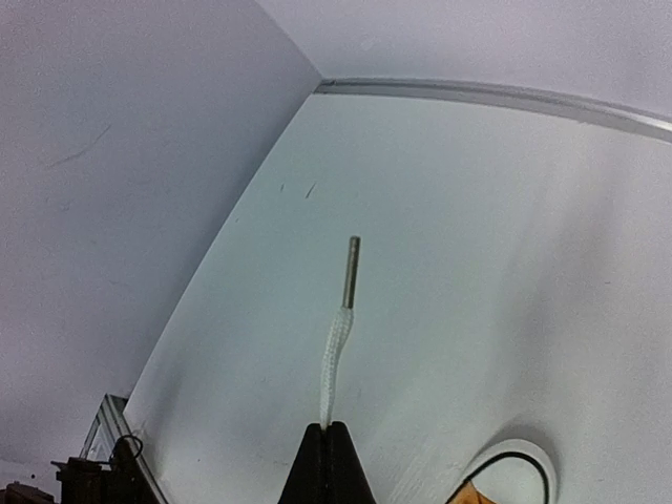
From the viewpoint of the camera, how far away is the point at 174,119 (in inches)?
20.23

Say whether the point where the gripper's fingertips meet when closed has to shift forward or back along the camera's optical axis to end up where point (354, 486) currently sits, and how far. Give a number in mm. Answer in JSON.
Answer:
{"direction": "back", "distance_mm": 31}

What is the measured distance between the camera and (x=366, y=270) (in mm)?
403

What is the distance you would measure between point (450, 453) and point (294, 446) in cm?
17.1

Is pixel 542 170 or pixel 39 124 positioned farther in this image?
pixel 39 124

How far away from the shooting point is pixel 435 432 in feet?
0.940

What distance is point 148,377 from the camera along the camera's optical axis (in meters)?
0.558

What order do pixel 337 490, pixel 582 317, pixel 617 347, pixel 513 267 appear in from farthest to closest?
pixel 513 267
pixel 582 317
pixel 617 347
pixel 337 490

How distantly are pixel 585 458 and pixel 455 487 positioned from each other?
0.113 metres

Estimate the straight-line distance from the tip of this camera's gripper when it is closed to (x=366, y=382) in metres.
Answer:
0.265

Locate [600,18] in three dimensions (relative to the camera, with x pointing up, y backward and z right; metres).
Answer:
(0.233, -0.235, 0.270)

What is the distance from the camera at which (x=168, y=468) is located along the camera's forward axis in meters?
0.442

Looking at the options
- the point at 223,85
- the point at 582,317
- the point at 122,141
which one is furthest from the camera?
the point at 223,85

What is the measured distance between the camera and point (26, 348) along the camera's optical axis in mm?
435

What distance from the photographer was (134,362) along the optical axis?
0.582 m

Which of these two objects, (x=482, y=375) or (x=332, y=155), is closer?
(x=482, y=375)

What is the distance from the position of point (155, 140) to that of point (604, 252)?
0.598m

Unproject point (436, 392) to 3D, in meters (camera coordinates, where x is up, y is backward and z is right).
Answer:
(-0.127, -0.303, 0.098)

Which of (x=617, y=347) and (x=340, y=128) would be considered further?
(x=340, y=128)

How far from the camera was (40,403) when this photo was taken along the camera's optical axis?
467mm

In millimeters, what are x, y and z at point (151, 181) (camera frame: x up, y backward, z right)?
(113, -517, -278)

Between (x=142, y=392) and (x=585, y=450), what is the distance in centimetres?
64.1

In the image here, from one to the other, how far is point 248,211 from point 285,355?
0.863ft

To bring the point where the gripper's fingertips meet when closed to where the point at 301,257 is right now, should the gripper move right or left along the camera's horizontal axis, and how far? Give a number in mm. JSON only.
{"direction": "left", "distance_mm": 37}

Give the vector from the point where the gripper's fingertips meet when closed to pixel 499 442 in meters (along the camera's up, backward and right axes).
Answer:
(-0.108, -0.158, 0.141)

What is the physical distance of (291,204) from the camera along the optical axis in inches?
20.76

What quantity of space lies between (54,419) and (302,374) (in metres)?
0.524
